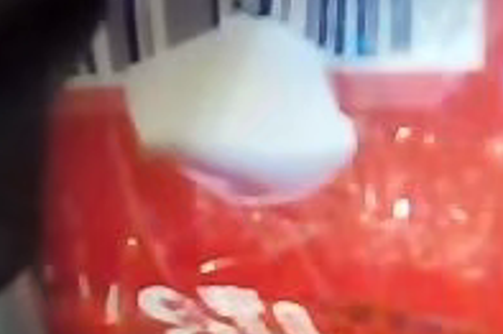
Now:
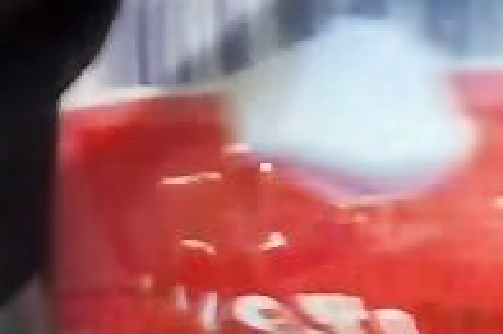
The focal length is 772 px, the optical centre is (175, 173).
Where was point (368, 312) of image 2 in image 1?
moved
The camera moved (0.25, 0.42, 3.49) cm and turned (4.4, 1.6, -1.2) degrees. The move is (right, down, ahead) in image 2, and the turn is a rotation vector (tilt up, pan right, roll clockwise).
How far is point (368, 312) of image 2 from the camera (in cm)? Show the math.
Match in image 1: it moved, so can't triangulate
Depth by eye ≈ 9.3 cm
